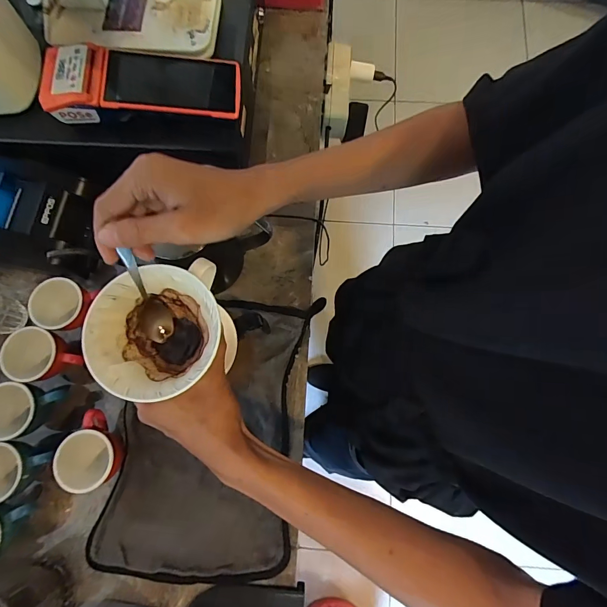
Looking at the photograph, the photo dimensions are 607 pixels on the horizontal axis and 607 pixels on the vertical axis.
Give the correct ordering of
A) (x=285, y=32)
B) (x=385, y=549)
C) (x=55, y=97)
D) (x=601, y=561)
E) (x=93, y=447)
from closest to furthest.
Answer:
(x=601, y=561)
(x=385, y=549)
(x=55, y=97)
(x=93, y=447)
(x=285, y=32)

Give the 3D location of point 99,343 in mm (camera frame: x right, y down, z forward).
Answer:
(-172, 34, 308)

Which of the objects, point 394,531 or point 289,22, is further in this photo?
point 289,22

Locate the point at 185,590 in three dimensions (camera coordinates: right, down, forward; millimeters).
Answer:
(-135, 330, 419)

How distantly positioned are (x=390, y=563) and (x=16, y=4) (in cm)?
72.8

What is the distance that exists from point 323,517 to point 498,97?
1.225ft

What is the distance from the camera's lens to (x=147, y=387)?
0.304 meters

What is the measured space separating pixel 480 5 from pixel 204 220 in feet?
7.385

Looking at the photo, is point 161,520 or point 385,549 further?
point 161,520

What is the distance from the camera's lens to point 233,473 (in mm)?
307

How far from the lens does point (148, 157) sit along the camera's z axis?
0.254 metres

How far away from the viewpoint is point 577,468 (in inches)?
7.74

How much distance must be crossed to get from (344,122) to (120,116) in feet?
1.087

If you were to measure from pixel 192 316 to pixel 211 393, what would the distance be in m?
0.079

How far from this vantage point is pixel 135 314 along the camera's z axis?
337 millimetres

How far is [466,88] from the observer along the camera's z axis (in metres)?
2.076

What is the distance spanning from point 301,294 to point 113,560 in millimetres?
385

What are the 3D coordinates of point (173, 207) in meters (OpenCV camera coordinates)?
(-0.094, -0.069, 0.262)

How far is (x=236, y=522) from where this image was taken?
0.431 meters

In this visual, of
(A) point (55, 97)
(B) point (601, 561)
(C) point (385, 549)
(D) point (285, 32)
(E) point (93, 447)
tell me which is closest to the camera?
(B) point (601, 561)

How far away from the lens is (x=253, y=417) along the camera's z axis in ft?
1.521

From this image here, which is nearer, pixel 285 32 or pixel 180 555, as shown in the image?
pixel 180 555

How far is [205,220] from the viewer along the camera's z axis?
0.265 metres
